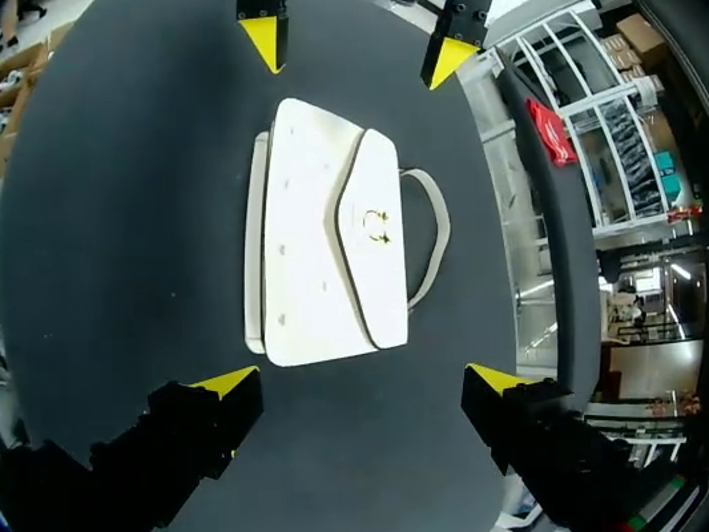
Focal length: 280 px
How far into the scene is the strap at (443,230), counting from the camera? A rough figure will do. 35 centimeters.
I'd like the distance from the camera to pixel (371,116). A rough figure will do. 32 centimeters.
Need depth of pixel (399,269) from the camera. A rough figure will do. 24 centimeters.
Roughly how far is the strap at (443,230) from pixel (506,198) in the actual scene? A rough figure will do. 220 centimeters.
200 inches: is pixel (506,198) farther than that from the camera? No.
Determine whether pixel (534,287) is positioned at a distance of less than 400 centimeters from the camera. Yes.
